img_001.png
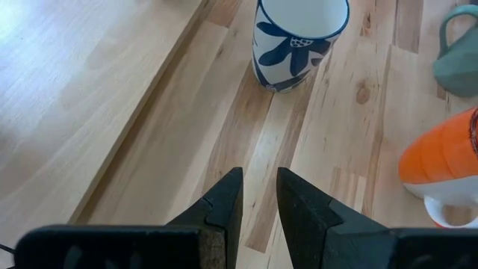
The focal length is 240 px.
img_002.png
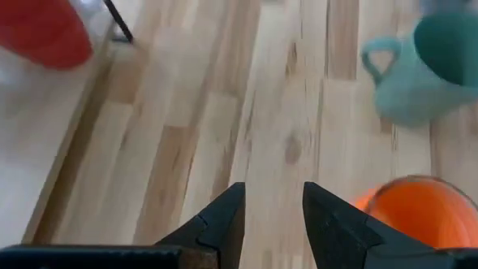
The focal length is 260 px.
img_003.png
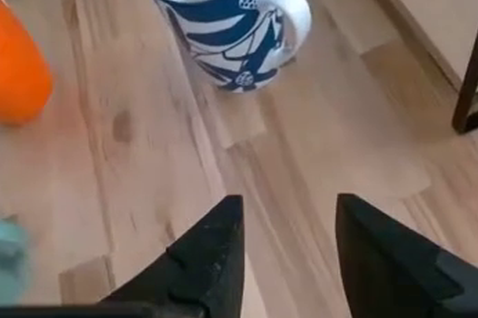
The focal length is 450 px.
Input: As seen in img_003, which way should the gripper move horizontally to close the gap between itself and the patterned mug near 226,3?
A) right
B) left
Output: B
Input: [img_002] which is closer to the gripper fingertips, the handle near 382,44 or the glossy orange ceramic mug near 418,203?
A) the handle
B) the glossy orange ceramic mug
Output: B
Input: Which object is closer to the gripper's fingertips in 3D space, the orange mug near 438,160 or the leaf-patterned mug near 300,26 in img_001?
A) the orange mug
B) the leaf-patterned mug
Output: B
